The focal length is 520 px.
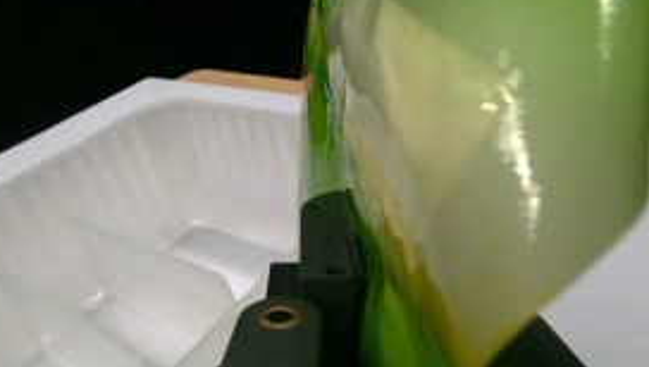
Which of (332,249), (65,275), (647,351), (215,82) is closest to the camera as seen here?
(332,249)

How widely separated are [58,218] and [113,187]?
0.037m

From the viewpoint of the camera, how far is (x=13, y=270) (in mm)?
263

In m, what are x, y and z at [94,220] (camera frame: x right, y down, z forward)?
(-0.134, 0.022, 0.299)

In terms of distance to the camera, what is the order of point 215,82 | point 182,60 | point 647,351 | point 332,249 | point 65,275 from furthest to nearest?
point 182,60, point 215,82, point 65,275, point 647,351, point 332,249

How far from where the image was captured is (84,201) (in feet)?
0.961

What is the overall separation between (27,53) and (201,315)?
1.060 metres

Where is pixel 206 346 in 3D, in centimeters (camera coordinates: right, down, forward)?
(-5.0, 6.9, 21.5)

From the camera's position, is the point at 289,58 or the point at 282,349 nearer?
the point at 282,349

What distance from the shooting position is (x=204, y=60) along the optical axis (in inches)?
59.09

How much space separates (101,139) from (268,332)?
0.865 ft

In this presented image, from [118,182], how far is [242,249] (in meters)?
0.086

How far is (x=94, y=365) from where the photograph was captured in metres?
0.260

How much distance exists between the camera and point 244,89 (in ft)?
1.862

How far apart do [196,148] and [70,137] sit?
25.8cm

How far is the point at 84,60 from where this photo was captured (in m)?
1.199

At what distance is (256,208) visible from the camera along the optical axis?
1.077 ft

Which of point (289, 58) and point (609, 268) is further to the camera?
point (289, 58)

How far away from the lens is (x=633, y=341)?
23.5cm

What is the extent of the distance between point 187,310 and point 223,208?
10.0 cm

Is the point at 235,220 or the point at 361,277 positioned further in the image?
the point at 235,220

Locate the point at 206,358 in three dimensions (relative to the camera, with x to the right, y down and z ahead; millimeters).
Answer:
(-51, 75, 217)

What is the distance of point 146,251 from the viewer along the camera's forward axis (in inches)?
9.81
